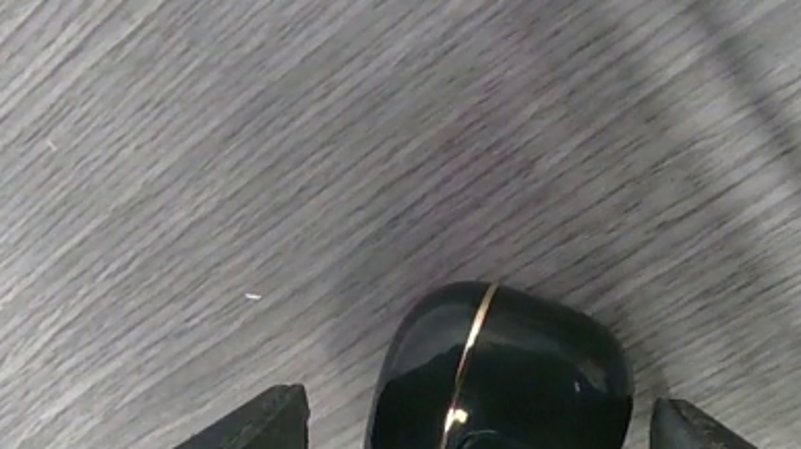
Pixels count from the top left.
Distance from the end of the fingers to the closed black charging case at x=495, y=423, please.
=> 0.6 inches
